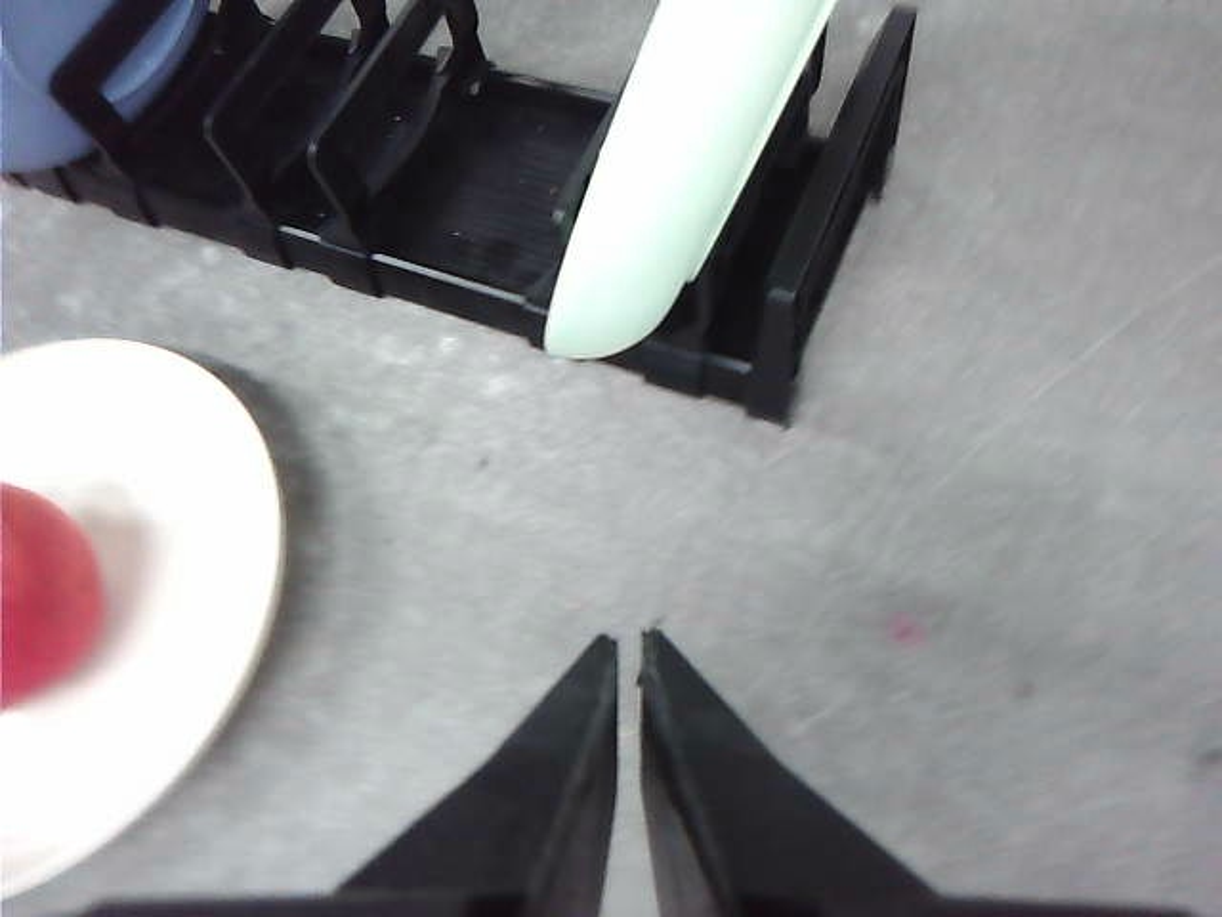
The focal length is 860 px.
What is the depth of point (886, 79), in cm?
26.6
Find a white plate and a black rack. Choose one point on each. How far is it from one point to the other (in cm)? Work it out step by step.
White plate: at (121, 430), depth ≈ 34.7 cm
Black rack: at (384, 167), depth ≈ 33.3 cm
Difference in the image plane ≈ 14.8 cm
Depth difference = 34.7 - 33.3 = 1.4 cm
Distance = √(difference in the image plane² + depth difference²) = √(14.8² + 1.4²) = 14.9 cm
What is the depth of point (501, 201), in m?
0.362
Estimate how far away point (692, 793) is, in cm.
8.1
